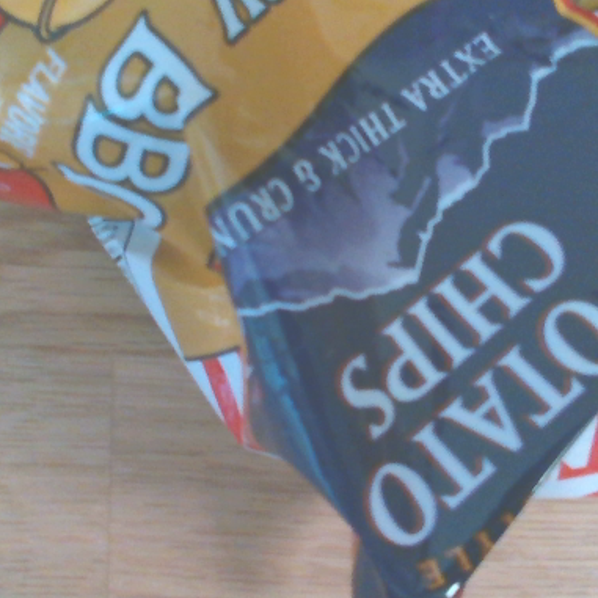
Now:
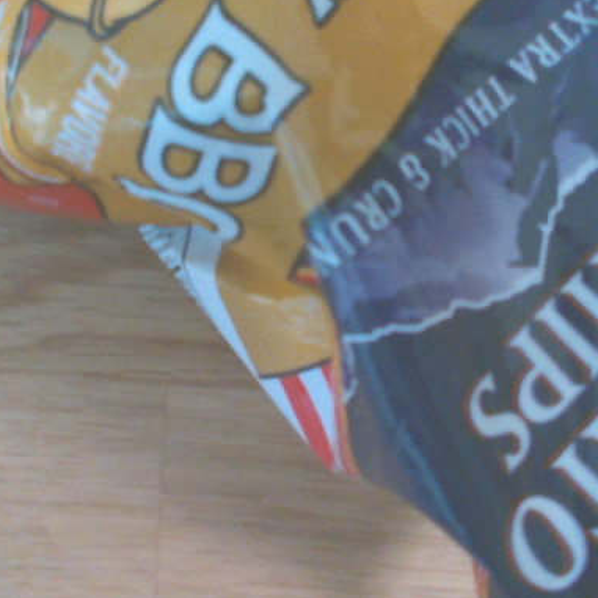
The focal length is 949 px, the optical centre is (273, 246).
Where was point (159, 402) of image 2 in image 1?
[106, 371]
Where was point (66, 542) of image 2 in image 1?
[25, 498]
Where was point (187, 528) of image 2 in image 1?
[135, 483]
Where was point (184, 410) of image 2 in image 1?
[129, 377]
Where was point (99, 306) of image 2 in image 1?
[48, 285]
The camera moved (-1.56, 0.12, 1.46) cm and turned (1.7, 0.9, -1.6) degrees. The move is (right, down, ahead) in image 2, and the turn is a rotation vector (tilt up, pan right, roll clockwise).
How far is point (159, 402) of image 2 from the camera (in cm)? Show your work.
In image 1: (106, 371)
Lens distortion: small
Without the rotation = (106, 371) rotated by (-1.7, -0.9, 1.6) degrees = (86, 395)
Disparity in x = 86 - 159 = -73 px
Pixels from centre = 86 - 273 = -187 px
Depth = (focal length * move right - pixels from centre * move ahead) / disparity = (949 * (-1.56) - (-187) * 1.46) / (-73) = (-1480.44 - (-273.02)) / (-73) = -1207.42 / (-73) = 16.5 cm
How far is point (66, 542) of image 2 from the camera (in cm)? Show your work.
In image 1: (25, 498)
Lens distortion: small
Without the rotation = (25, 498) rotated by (-1.7, -0.9, 1.6) degrees = (-1, 522)
Disparity in x = -1 - 66 = -67 px
Pixels from centre = -1 - 273 = -274 px
Depth = (focal length * move right - pixels from centre * move ahead) / disparity = (949 * (-1.56) - (-274) * 1.46) / (-67) = (-1480.44 - (-400.04)) / (-67) = -1080.4 / (-67) = 16.1 cm
